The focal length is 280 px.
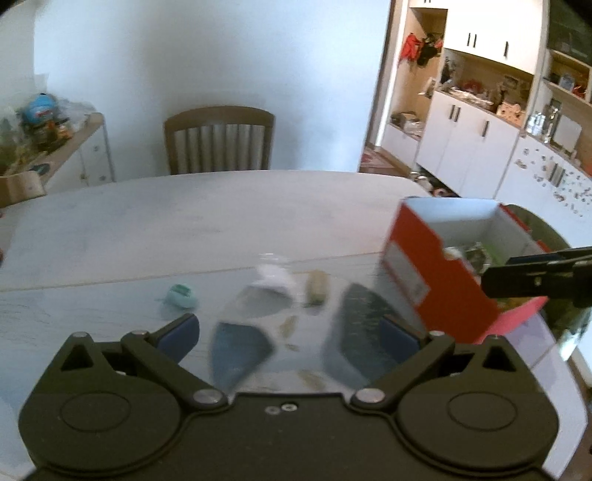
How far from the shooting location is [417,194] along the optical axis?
0.628m

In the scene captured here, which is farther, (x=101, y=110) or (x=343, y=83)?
(x=343, y=83)

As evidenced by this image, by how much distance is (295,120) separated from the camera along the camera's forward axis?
1.200 meters

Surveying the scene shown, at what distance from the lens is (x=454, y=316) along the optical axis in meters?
0.277

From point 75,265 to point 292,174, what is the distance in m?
0.481

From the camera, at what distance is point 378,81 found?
258.5 centimetres

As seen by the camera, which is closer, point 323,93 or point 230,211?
point 230,211

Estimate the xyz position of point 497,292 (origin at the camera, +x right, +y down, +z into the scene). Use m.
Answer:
(0.135, 0.027, 0.142)

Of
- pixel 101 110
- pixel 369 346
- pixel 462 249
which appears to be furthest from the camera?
pixel 101 110

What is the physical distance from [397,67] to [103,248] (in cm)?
316.6

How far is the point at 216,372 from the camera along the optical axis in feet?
0.852

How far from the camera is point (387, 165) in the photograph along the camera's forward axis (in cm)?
274.2

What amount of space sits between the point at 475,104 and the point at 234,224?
2.357m

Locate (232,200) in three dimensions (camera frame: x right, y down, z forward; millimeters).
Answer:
(-108, -96, 501)

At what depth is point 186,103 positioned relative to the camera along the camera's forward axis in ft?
3.259

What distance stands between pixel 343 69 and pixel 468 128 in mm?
1416

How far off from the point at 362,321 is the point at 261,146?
3.223 ft

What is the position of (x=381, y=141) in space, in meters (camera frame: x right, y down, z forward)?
(1.066, -1.307, 2.946)

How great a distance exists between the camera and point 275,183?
1.860 ft

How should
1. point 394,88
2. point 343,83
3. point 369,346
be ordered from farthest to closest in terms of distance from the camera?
point 394,88 → point 343,83 → point 369,346

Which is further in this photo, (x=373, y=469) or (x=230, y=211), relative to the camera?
(x=230, y=211)

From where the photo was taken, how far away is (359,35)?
3.150 ft

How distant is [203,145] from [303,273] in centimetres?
91.4
